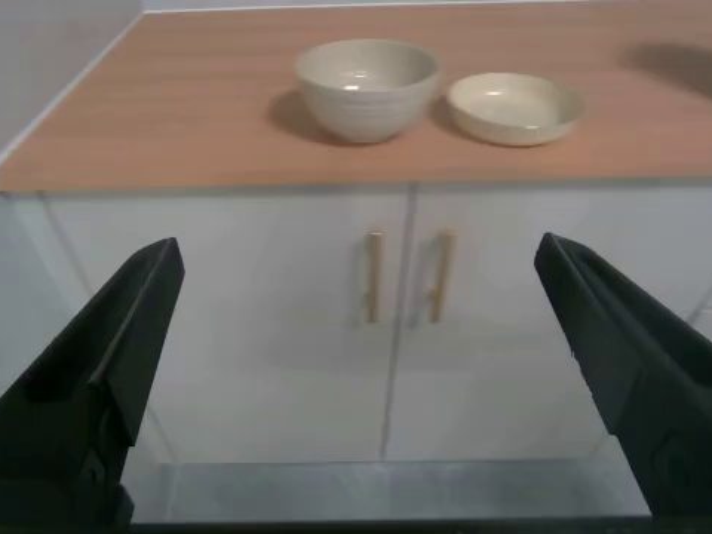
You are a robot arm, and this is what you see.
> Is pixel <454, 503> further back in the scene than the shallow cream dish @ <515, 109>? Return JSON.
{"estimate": true}
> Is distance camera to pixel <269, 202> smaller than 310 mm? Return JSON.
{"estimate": false}
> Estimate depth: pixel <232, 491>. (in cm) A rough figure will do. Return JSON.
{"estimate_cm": 95}
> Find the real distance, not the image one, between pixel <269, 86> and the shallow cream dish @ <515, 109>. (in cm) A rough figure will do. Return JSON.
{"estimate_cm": 28}
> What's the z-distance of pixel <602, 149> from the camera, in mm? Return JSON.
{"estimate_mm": 463}
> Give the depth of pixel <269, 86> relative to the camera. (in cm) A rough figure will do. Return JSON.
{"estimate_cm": 57}
